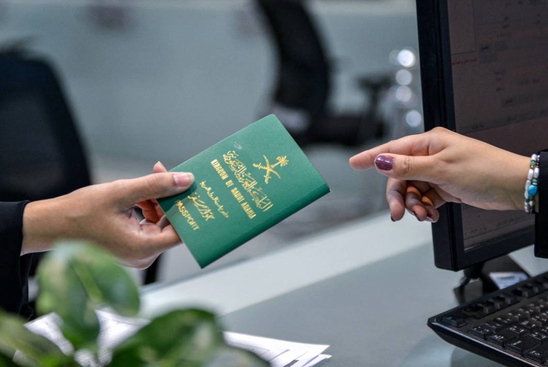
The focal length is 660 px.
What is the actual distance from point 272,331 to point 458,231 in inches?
9.1

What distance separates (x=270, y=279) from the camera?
3.03 ft

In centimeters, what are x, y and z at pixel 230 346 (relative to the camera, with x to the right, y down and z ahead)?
(-2, 8, 33)

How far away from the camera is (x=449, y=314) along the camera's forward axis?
0.66 m

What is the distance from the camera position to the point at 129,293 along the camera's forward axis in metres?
0.32

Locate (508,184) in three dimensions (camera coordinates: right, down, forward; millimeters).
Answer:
(231, 1, 654)

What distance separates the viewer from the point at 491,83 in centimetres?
70

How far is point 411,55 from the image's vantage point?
216 centimetres

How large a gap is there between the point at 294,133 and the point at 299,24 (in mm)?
487

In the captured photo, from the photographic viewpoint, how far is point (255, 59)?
3.91m

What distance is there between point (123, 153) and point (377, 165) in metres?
4.10

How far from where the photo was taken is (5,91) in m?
1.23

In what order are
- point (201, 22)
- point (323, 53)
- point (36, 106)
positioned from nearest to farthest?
point (36, 106) → point (323, 53) → point (201, 22)

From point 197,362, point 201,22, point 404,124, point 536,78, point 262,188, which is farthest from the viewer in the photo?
point 201,22

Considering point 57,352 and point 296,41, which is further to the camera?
point 296,41

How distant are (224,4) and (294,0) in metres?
1.17

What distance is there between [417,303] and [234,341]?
252 millimetres

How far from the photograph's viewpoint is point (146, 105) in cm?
439

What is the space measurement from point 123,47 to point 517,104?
3958 mm

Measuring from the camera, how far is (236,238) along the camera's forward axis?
583mm

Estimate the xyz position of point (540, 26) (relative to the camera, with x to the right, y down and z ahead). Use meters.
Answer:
(0.30, -0.18, 0.75)

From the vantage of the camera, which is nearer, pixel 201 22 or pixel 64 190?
pixel 64 190

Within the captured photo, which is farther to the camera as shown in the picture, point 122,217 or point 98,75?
point 98,75
